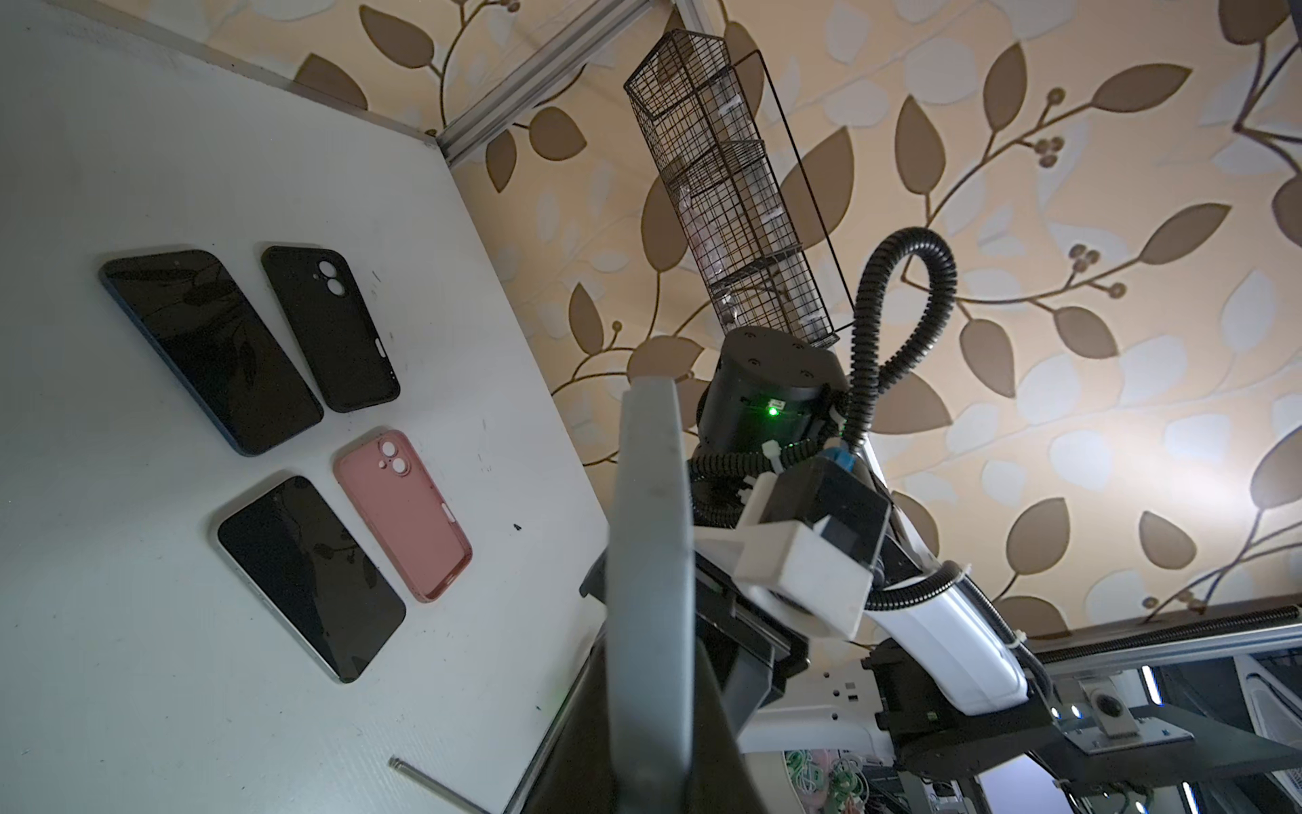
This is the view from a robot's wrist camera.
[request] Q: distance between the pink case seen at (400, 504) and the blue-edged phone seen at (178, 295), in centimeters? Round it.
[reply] Roughly 22 cm in a straight line.
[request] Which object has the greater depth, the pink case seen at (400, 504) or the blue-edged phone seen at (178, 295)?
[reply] That's the pink case.
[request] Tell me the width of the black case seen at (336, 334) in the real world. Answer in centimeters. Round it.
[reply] 8 cm, roughly.
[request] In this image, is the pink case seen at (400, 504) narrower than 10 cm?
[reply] Yes.
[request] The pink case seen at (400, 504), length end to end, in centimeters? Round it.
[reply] Around 15 cm, longest side.
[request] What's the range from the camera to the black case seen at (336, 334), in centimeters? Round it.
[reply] Roughly 43 cm.
